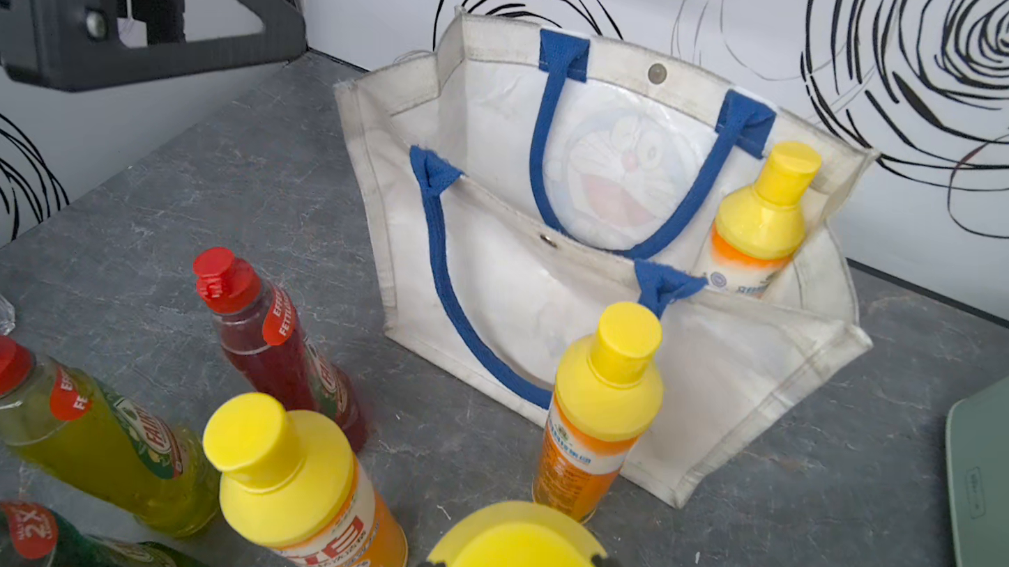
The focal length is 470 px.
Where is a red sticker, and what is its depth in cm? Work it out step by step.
Location: (28, 529)
Opposite edges: (23, 503), (43, 556)
Span in pixels = √((43 − 23)² + (556 − 503)²) = 57 px
Physical span ≈ 2.6 cm
Distance from the camera = focal length × physical span ÷ span in pixels = 470 × 2.6 ÷ 57 = 21.4 cm
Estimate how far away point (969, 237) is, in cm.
51.1
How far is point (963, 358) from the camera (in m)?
0.49
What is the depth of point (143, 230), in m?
0.54
